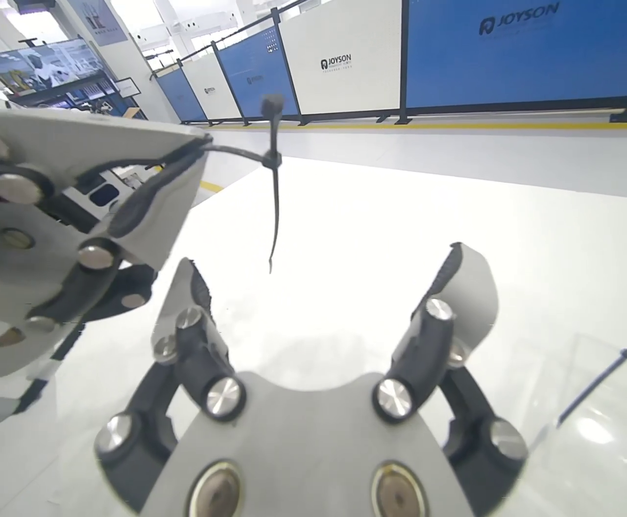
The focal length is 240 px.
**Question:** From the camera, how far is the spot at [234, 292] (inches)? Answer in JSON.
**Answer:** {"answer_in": 12.2}

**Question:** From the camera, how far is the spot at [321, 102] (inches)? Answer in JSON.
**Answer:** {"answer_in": 97.3}

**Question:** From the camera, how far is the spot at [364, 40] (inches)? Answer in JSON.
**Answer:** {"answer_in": 73.7}

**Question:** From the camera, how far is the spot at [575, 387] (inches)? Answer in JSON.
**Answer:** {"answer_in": 6.4}

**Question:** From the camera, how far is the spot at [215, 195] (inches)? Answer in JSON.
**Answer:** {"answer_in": 21.6}

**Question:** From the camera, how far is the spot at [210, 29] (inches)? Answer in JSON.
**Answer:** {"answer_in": 160.4}

